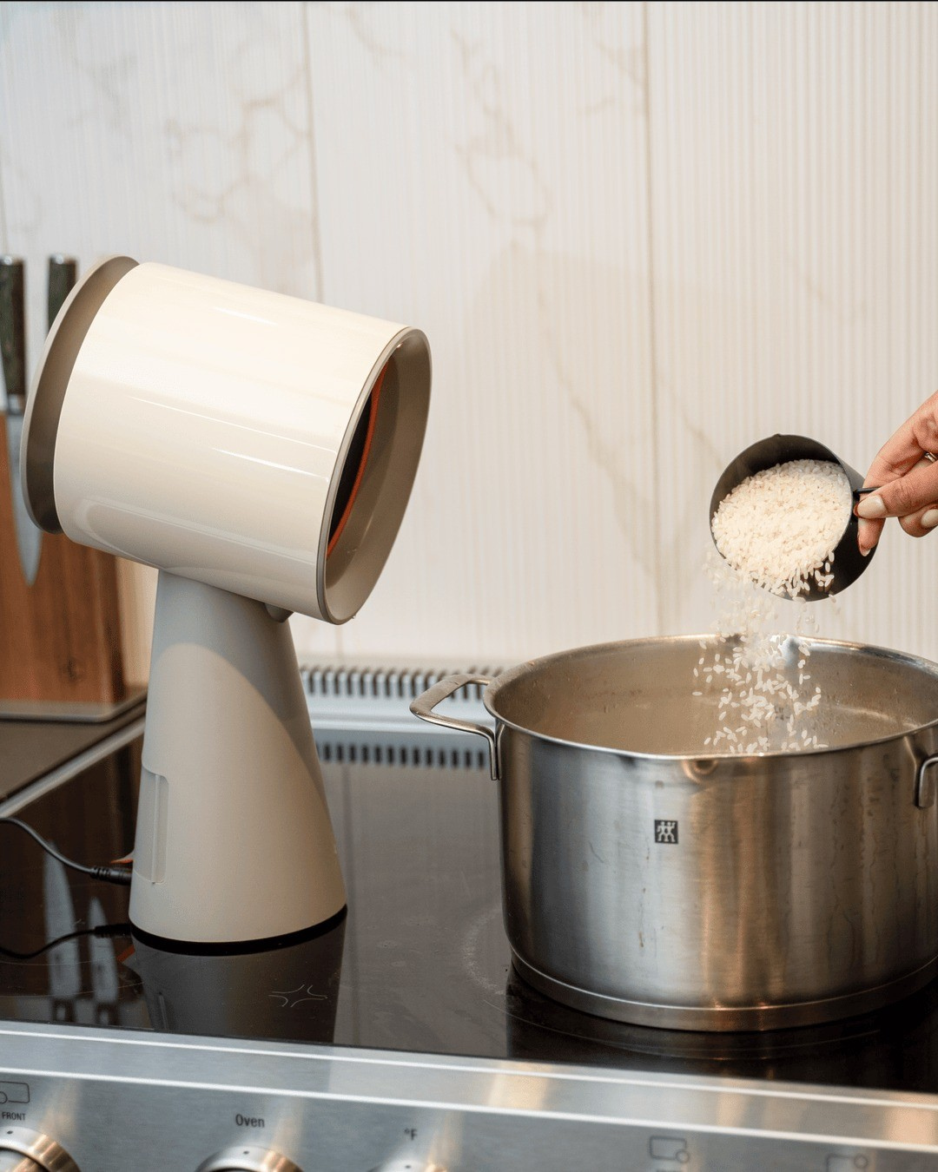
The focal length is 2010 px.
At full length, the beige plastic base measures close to 0.171 m.
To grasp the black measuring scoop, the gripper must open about 0.084 m.
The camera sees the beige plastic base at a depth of 0.967 m.
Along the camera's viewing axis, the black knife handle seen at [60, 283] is 1.219 m out.
